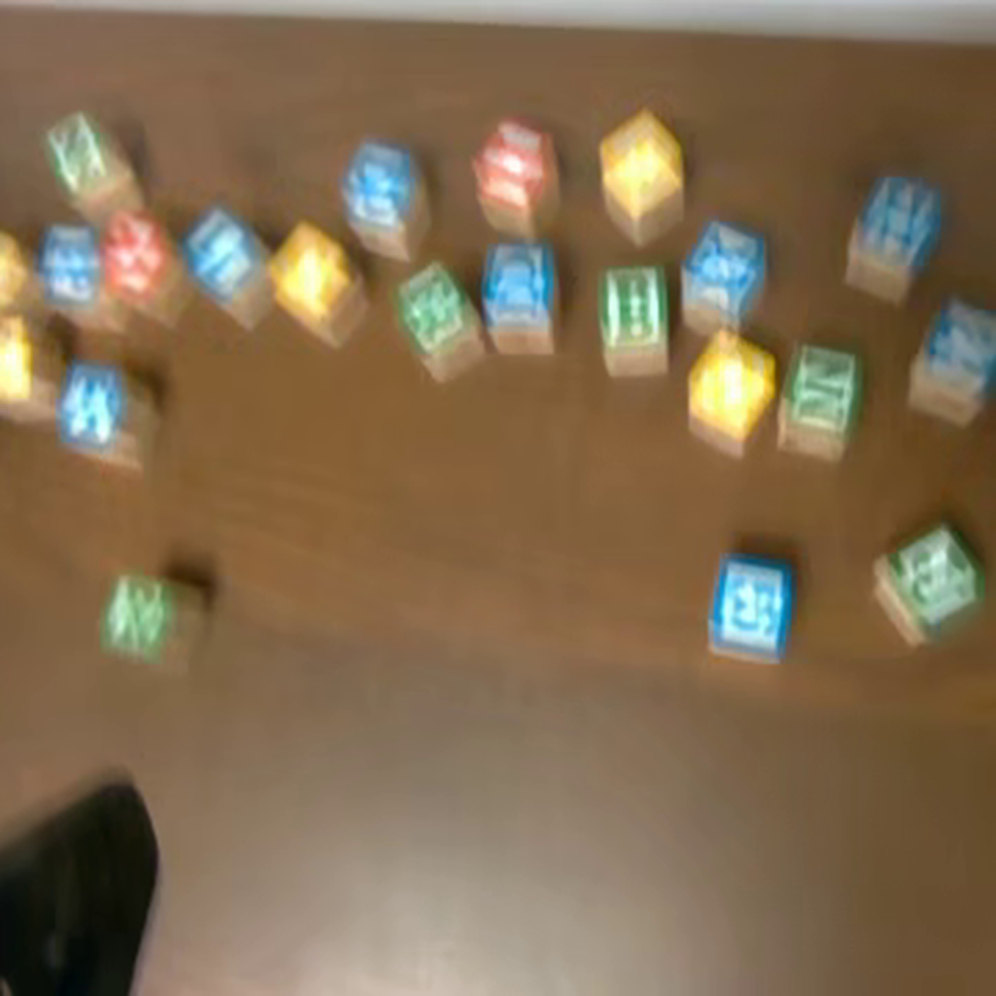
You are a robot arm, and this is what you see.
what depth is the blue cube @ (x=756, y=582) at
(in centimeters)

approx. 37.4cm

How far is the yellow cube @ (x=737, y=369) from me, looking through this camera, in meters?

approx. 0.392m

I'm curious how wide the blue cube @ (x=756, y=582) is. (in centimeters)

approx. 3.0cm

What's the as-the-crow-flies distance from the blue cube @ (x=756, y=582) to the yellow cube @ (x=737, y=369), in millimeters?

approx. 93mm

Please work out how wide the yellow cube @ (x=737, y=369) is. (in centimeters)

approx. 3.5cm

